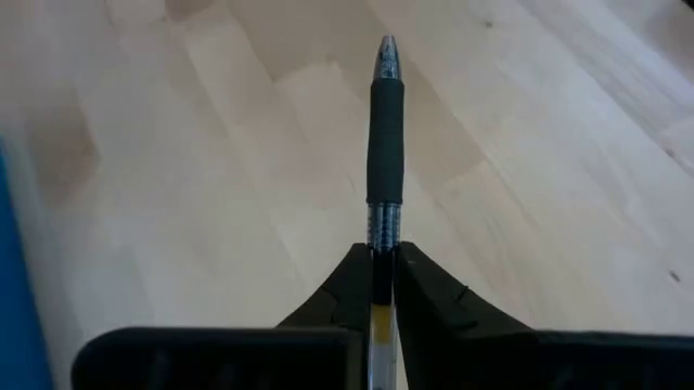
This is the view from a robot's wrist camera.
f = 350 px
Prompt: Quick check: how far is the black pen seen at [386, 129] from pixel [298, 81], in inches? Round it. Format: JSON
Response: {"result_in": 7}

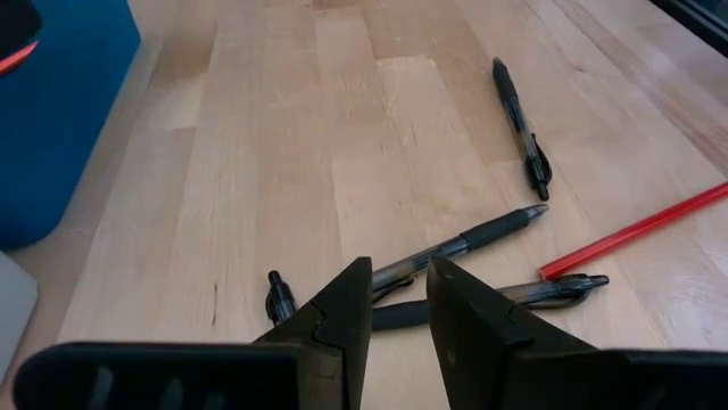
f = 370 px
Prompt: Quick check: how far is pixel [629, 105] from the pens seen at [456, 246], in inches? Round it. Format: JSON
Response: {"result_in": 7}

